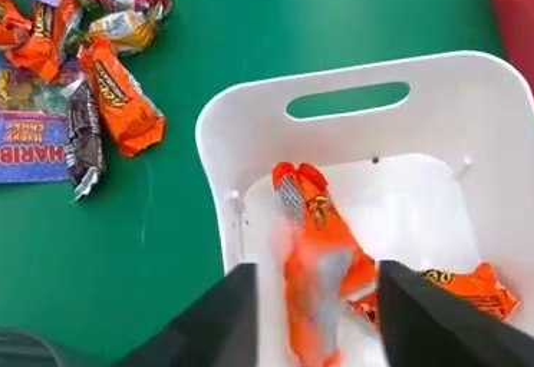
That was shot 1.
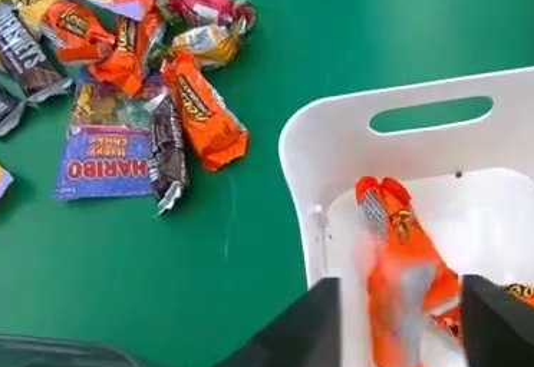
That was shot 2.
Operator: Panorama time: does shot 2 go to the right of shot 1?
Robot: No
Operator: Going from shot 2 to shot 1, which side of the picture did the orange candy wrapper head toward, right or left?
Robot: Left
